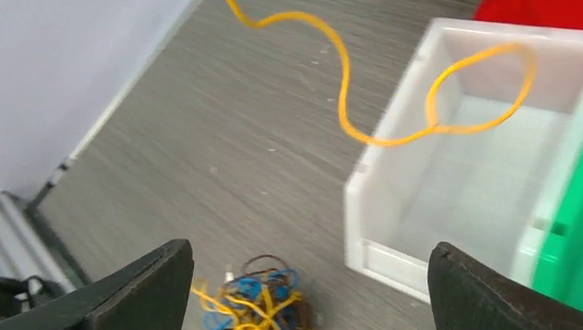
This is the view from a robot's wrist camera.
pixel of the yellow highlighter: can't see any yellow highlighter
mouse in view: false
the spot at pixel (x=1, y=163) camera distance: 65.6 centimetres
closer: the spot at pixel (x=436, y=192) or the spot at pixel (x=213, y=121): the spot at pixel (x=436, y=192)
